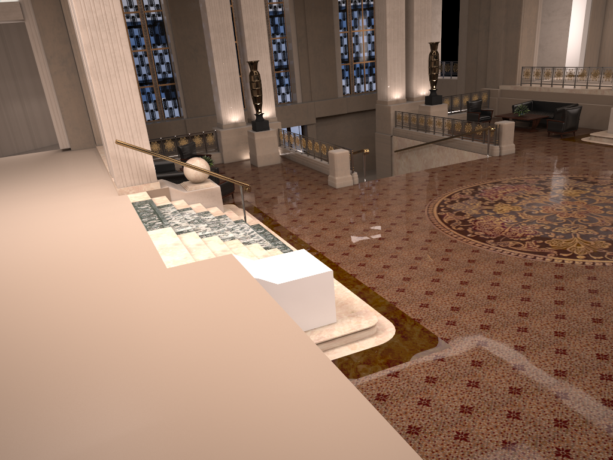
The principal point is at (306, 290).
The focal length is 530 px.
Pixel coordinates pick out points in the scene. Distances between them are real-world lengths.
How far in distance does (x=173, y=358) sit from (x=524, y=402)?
10.4 ft

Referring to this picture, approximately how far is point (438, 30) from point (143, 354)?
2307cm

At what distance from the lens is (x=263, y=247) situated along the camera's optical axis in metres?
8.24

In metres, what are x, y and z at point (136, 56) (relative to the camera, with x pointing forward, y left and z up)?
(20.86, 6.74, 9.25)

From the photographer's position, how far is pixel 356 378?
540 centimetres

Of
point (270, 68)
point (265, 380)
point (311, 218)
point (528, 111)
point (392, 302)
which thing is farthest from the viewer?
point (528, 111)

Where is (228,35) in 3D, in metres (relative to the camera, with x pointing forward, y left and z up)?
(15.10, 2.24, 7.30)

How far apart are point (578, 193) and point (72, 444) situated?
10.3 metres

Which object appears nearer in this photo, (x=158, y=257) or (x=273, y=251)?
(x=158, y=257)

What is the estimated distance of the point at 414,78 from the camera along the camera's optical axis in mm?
17949

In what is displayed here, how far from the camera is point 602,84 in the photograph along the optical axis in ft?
59.3

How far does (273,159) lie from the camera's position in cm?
1528

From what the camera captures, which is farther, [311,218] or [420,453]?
[311,218]

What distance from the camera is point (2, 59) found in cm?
1922

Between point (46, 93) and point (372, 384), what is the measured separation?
1295 cm

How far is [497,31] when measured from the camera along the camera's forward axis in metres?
18.9

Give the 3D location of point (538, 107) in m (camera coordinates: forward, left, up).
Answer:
(17.64, -7.76, 6.12)

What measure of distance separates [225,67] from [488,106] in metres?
10.1

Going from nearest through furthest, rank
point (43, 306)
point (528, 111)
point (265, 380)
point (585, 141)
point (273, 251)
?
point (265, 380) → point (43, 306) → point (273, 251) → point (585, 141) → point (528, 111)

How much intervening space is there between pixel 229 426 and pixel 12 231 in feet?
20.3

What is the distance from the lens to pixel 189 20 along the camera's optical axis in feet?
67.4

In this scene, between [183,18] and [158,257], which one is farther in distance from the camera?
[183,18]

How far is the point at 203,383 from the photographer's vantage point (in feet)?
12.6
